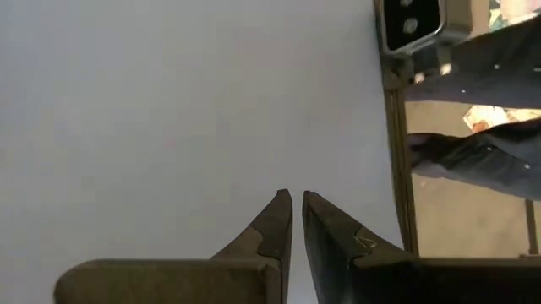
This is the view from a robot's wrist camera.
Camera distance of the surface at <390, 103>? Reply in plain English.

Close to 22.4 centimeters.

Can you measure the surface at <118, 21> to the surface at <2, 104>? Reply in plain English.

I get 7.6 centimeters.

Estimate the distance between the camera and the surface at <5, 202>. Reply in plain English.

Close to 15.5 centimeters.

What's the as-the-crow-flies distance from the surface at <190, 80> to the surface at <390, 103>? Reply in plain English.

Looks like 15.8 centimeters.

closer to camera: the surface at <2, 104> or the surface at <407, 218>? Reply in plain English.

The surface at <2, 104> is the nearer one.

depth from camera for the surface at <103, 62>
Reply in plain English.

Its depth is about 14.9 centimeters.

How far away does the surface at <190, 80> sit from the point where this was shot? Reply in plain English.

About 16.8 centimeters from the camera.

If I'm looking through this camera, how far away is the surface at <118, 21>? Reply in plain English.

Its depth is about 15.1 centimeters.

